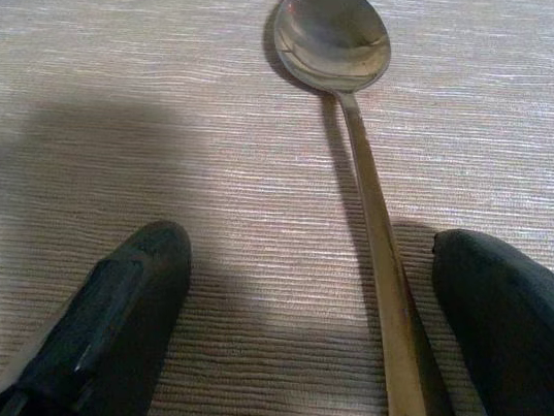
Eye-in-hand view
distance the shiny metal spoon located at x=357, y=148 to the surface at x=483, y=152 - 3.8 cm
Euclidean distance the surface at x=235, y=94 to the surface at x=250, y=284 - 6.8 cm
estimated depth of the surface at x=235, y=94 - 13.8 cm
the surface at x=193, y=373 / the surface at x=66, y=229 distance - 5.3 cm
measured depth of the shiny metal spoon located at x=357, y=148 - 11.8 cm
